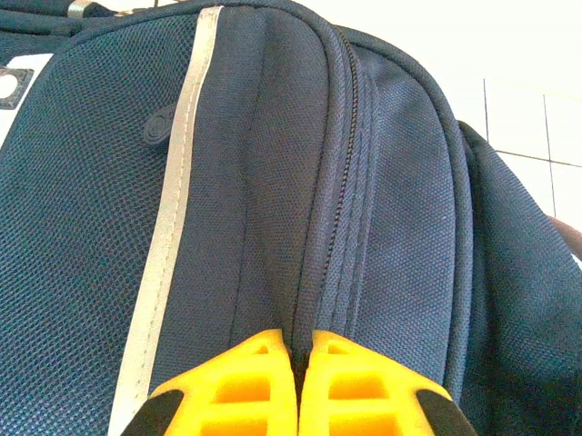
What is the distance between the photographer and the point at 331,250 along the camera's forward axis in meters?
0.089

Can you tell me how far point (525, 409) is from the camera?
0.124 meters

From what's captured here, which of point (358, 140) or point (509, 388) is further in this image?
point (509, 388)

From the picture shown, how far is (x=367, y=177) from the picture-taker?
0.099 meters

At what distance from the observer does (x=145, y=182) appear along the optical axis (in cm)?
11.6

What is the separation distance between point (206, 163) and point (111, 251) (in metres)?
0.040

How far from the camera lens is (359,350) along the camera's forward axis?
0.260 feet

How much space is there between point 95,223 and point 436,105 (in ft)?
0.387

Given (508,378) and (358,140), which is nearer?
(358,140)

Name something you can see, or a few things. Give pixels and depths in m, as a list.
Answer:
- zipper [336, 217]: 0.090 m
- backpack [400, 182]: 0.112 m

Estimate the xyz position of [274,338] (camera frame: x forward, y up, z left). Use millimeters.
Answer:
(85, -28, 4)

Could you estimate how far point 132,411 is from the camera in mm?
101

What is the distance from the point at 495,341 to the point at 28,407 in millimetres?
150

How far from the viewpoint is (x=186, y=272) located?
0.348 ft

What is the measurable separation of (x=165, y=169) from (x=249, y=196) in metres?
0.032

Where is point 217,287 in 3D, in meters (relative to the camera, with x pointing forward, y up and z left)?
(0.104, -0.019, 0.021)

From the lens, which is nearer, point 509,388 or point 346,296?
point 346,296

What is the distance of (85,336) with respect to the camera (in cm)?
10.6
